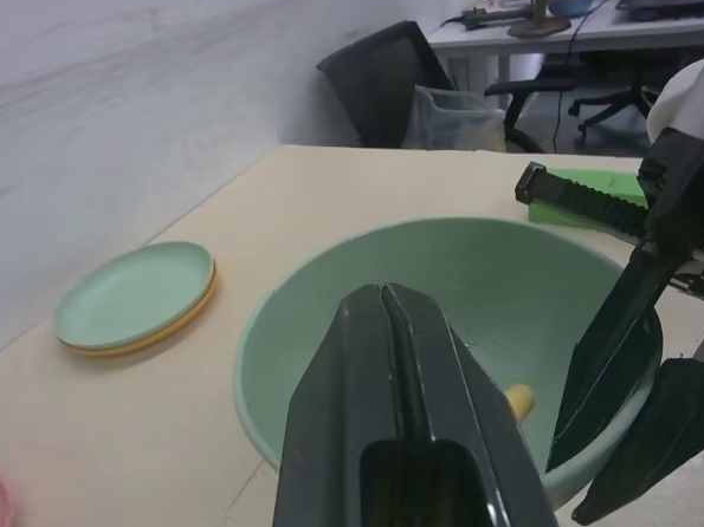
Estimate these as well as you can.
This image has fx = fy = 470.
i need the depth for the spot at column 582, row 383 133 mm
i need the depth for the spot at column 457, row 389 64 mm
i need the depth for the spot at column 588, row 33 1151 mm
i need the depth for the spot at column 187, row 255 660 mm
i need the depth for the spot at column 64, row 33 568 mm
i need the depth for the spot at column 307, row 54 913 mm
